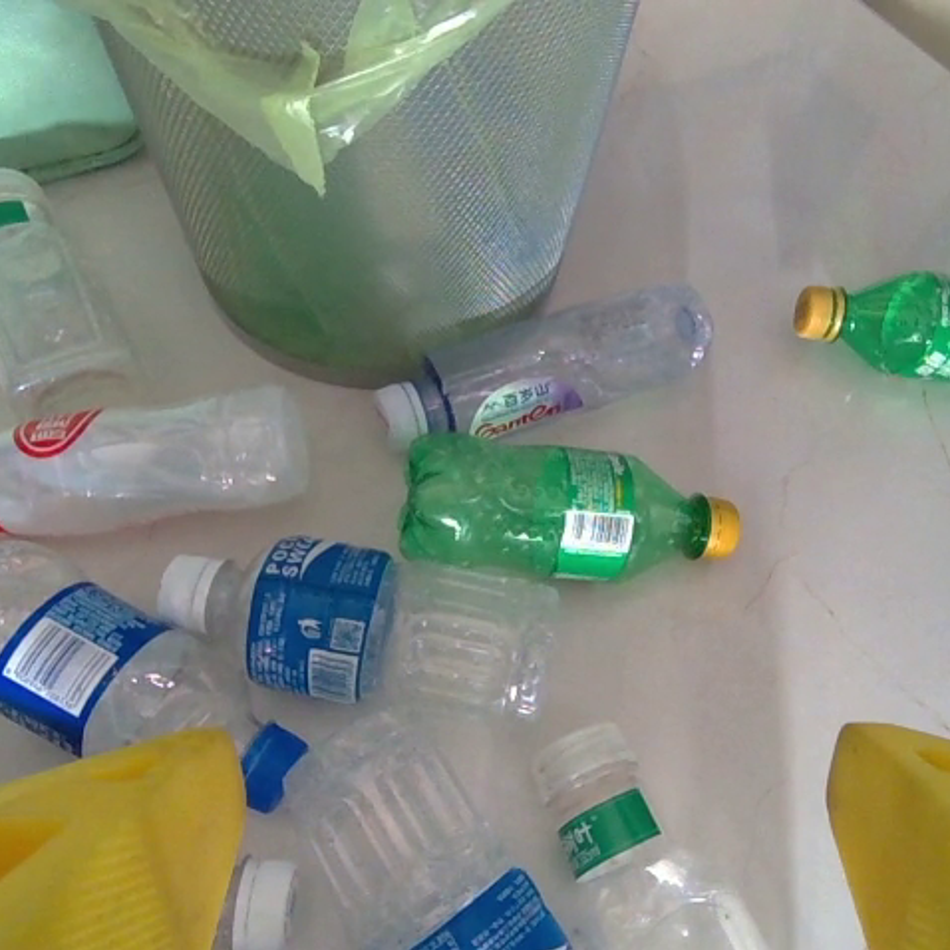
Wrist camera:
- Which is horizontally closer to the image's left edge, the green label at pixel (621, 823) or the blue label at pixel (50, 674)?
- The blue label
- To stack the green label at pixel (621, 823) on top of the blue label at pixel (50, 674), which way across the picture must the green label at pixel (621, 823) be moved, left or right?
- Left
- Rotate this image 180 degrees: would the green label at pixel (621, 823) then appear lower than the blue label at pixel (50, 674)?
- No
